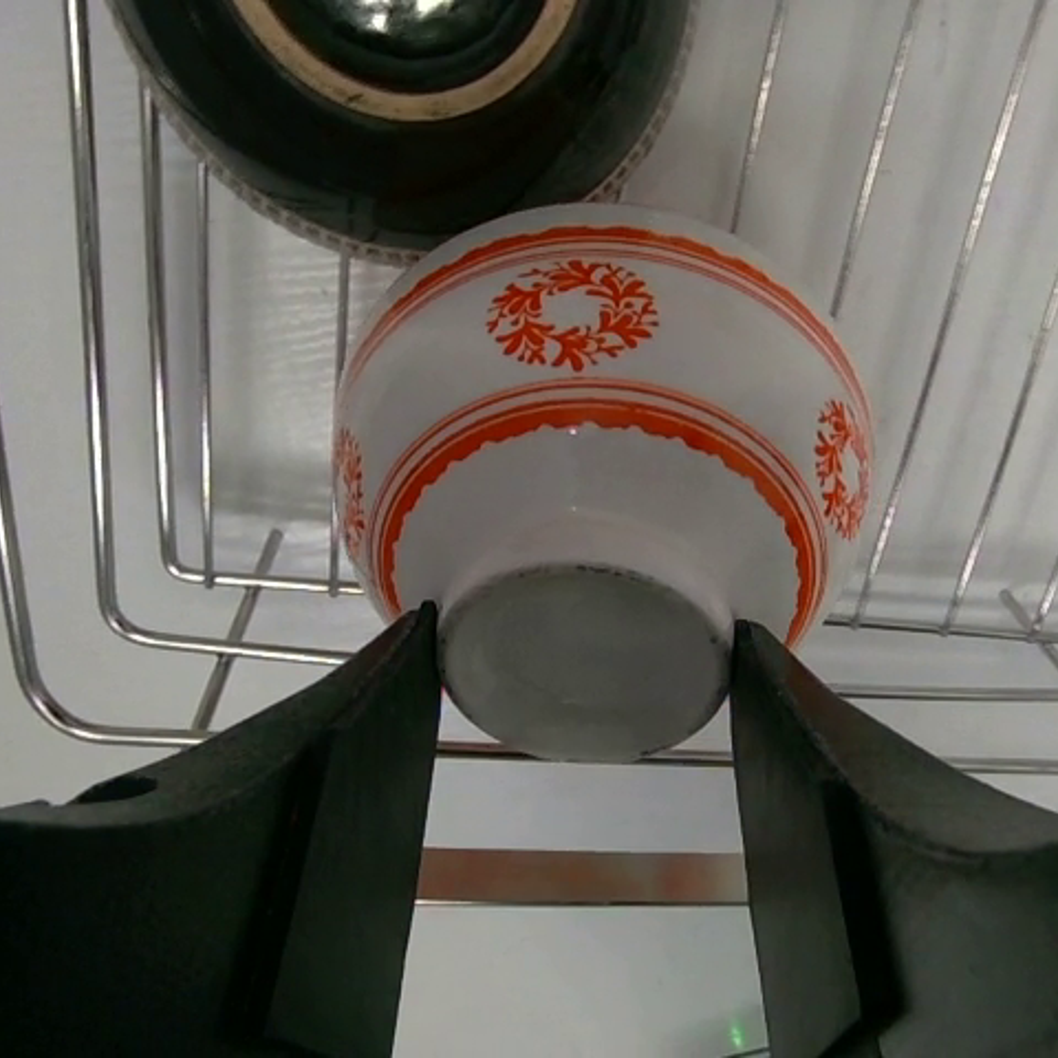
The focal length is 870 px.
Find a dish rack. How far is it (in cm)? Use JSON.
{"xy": [1050, 549], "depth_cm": 29.1}
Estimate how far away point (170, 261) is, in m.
0.213
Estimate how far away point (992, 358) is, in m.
0.259
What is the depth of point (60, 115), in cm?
19.7
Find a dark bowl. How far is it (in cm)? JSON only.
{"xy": [382, 126], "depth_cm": 14.3}
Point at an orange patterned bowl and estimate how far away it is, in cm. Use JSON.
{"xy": [602, 430], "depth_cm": 13.0}
